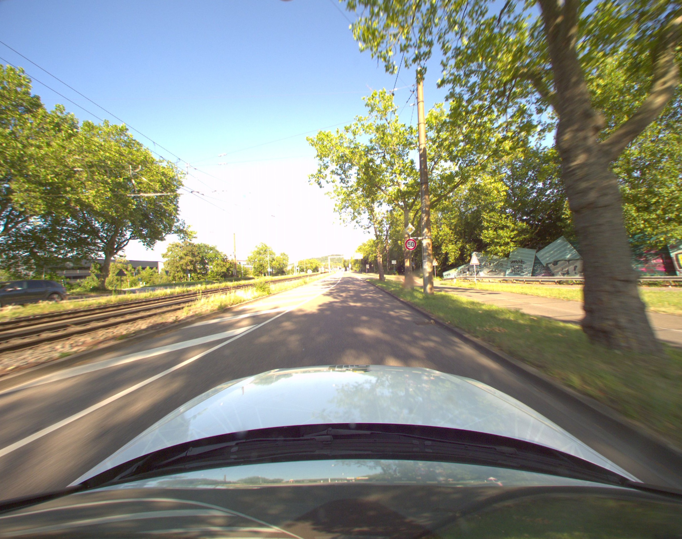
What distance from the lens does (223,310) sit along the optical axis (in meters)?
9.32

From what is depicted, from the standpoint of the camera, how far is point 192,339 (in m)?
5.91

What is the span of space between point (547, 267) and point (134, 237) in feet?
155

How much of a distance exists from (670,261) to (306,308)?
26.6 meters

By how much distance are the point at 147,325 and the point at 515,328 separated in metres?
9.75

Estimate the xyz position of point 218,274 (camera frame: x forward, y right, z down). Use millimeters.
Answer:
(76360, -38001, 1872)

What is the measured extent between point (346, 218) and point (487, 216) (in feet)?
52.9

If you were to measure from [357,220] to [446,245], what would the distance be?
14.4 meters

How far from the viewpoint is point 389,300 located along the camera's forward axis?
12819 mm

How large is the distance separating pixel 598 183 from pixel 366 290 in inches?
605

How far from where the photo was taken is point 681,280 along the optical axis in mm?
17206

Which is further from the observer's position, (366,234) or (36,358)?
(366,234)

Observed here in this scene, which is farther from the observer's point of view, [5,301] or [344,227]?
[344,227]

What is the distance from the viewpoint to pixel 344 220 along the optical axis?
2742 centimetres

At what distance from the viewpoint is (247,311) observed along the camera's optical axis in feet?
31.7

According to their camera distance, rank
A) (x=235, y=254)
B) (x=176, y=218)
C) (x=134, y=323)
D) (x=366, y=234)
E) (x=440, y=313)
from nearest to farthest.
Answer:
(x=440, y=313), (x=134, y=323), (x=366, y=234), (x=176, y=218), (x=235, y=254)

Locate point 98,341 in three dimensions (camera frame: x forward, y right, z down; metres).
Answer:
(6.09, -5.90, 1.73)

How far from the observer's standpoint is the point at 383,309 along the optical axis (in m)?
9.78

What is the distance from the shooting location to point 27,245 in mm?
25411

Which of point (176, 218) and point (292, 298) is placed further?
point (176, 218)

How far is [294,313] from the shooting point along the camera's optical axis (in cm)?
919

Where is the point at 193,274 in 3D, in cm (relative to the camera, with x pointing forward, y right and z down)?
(7018, -4183, 178)

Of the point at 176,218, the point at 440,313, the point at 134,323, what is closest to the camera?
the point at 440,313
